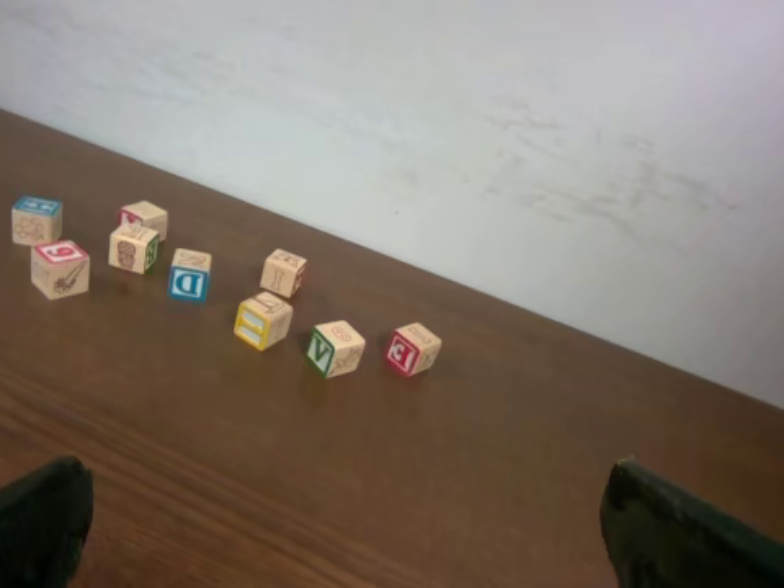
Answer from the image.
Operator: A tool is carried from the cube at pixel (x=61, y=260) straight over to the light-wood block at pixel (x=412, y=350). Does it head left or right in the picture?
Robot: right
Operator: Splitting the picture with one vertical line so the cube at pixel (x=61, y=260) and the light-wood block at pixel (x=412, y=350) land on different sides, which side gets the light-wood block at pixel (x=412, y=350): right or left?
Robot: right
